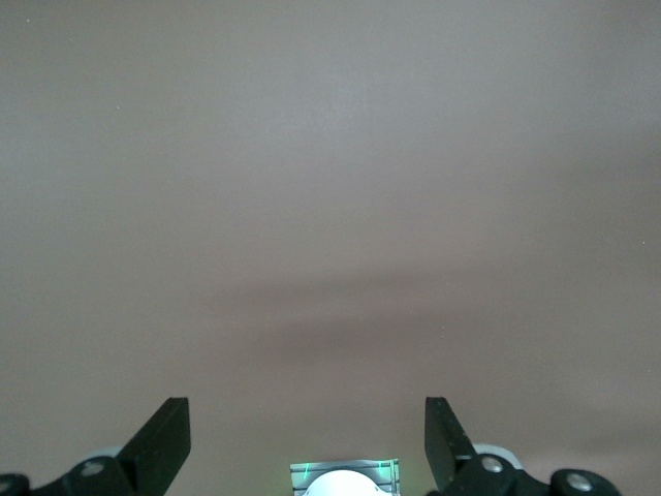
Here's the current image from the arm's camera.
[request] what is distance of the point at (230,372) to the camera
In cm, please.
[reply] 68.5
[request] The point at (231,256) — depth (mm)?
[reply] 642
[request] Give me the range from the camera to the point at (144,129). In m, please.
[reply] 0.604
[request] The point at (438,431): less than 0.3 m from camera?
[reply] yes
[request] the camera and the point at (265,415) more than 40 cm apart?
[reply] yes
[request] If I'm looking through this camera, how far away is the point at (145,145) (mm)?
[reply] 609
